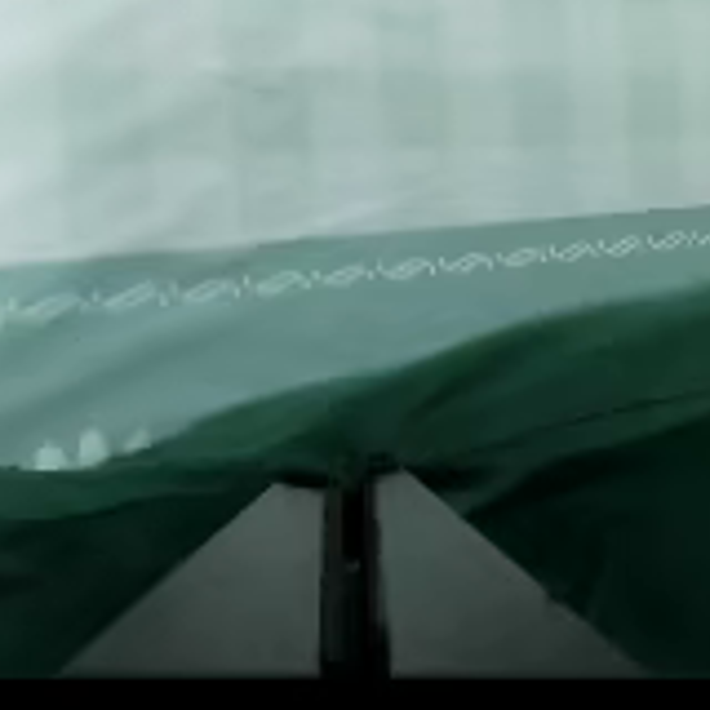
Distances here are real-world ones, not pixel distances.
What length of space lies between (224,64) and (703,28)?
0.980 feet

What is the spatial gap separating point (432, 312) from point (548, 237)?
83 millimetres

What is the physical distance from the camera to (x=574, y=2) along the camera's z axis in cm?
56.8

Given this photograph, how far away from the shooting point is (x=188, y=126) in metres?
0.47

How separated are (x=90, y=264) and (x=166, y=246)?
1.34 inches

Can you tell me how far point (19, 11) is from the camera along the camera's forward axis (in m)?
0.44

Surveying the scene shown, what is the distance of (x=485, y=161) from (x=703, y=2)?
185mm

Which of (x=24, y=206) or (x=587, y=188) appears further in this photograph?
(x=587, y=188)

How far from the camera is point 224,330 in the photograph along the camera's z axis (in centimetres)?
47.7

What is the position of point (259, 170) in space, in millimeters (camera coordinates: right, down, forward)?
(-44, -84, 485)

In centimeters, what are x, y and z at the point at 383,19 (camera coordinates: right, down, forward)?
(1.4, -16.3, 51.5)

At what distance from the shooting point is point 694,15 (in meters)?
0.61

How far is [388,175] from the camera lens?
0.52 meters

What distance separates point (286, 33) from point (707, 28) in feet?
0.88

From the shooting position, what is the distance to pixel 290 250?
492 mm

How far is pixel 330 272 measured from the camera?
0.50 metres

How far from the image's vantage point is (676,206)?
0.60m

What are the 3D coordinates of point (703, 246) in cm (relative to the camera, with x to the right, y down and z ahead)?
(20.1, -6.3, 61.2)

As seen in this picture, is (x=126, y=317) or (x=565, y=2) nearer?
(x=126, y=317)

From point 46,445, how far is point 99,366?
39mm
